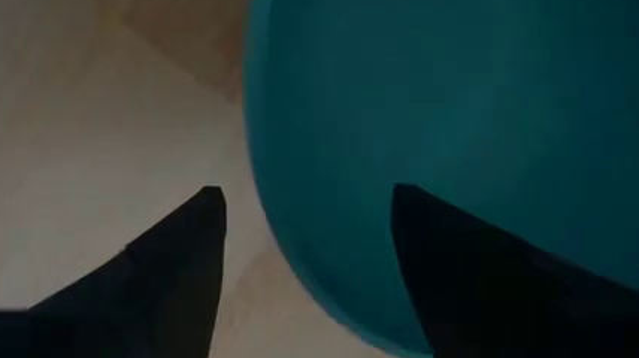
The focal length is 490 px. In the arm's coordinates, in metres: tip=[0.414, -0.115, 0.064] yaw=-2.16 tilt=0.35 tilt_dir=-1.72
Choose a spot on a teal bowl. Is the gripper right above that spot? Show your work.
Teal bowl: pixel (496, 38)
Going straight down, the gripper lands at: (244, 141)
Gap right in the image ≈ 0.075 m
Gap up in the image ≈ 0.035 m
Image right, in the arm's axes = (cos(yaw), sin(yaw)) = (cos(-2.16), sin(-2.16)) = (-0.556, -0.831)
Image up, in the arm's axes = (-sin(yaw), cos(yaw)) = (0.831, -0.556)
Move = gap right × image right + gap up × image up = 0.075 × (-0.556, -0.831) + 0.035 × (0.831, -0.556) = (-0.013, -0.082) m
Target = tip + move = (0.414, -0.115) + (-0.013, -0.082) = (0.401, -0.197) m
Distance to move = √((-0.013)² + (-0.082)²) = 0.083 m
Lined up (within 0.02 m)? 0.083 ≥ 0.02, so no
